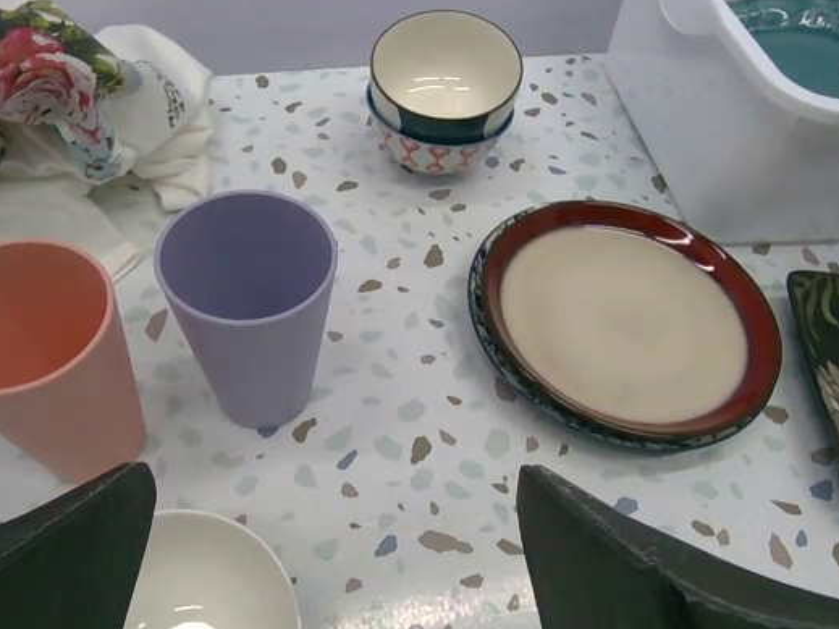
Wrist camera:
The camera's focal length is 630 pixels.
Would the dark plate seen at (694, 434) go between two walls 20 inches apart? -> yes
